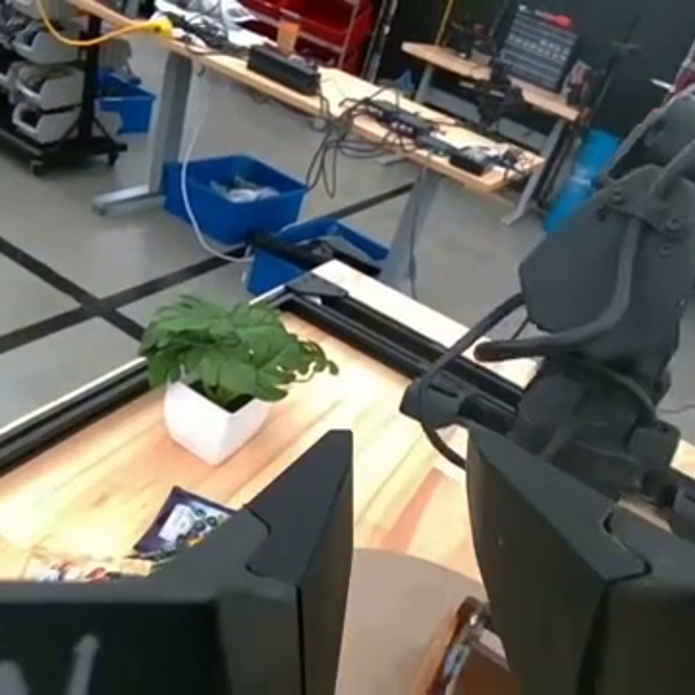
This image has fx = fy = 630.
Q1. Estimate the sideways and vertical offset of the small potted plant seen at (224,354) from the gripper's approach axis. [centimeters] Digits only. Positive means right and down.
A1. -11, 10

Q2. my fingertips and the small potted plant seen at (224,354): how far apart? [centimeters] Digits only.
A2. 36

